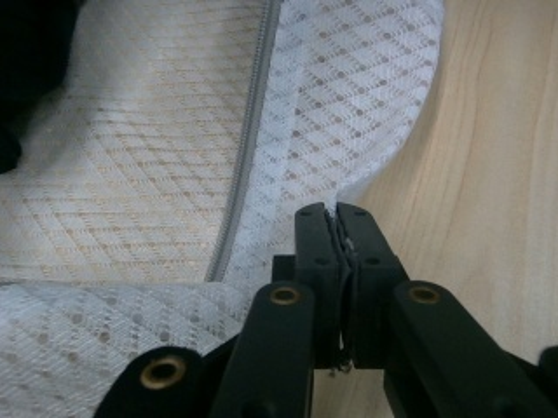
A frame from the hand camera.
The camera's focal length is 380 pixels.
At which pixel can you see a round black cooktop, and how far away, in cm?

I'd need a view that shows the round black cooktop, and this one doesn't.

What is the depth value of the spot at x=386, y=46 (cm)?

About 11.9 cm.

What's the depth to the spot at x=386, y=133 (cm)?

The camera is 11.2 cm from the spot at x=386, y=133.

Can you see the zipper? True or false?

true

